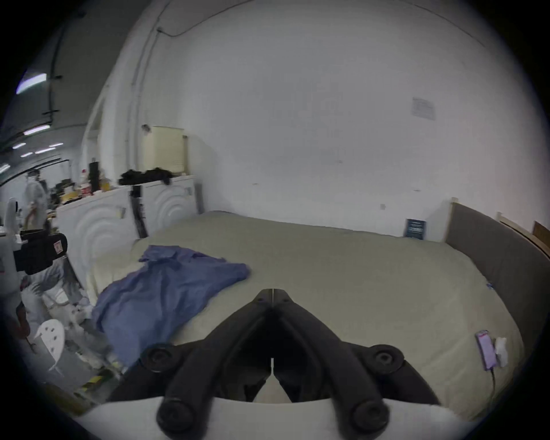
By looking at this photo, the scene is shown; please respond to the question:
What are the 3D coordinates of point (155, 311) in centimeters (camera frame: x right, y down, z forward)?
(-35.6, 27.0, 34.7)

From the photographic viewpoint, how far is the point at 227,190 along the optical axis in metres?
1.417

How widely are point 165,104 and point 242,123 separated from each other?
130.3 cm

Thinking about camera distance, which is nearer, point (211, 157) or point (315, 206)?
point (315, 206)

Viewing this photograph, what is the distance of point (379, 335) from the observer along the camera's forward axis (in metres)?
0.306

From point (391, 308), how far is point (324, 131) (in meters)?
1.090

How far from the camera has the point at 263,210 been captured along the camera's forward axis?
52.57 inches

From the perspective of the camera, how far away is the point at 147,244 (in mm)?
759

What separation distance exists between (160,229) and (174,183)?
41.3 cm

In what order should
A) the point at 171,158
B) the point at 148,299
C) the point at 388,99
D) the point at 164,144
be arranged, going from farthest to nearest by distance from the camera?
the point at 171,158
the point at 164,144
the point at 388,99
the point at 148,299

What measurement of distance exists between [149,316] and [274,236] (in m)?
0.735

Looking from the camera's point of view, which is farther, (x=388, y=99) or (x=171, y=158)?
(x=171, y=158)

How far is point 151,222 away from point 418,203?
1962 mm

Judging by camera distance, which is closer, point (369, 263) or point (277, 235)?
point (369, 263)

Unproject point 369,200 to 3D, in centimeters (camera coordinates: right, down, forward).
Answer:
(65.8, -14.3, 101.6)

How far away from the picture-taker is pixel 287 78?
3.095ft

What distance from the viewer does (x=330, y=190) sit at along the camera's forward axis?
1100 mm

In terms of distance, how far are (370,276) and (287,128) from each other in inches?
42.69

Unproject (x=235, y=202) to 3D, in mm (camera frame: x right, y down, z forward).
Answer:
(-352, -158, 1418)

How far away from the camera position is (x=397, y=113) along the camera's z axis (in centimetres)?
75.4

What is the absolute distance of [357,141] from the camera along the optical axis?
933 millimetres

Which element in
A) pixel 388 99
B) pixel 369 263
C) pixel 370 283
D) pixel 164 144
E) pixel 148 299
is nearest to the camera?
pixel 148 299

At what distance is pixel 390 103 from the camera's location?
29.55 inches
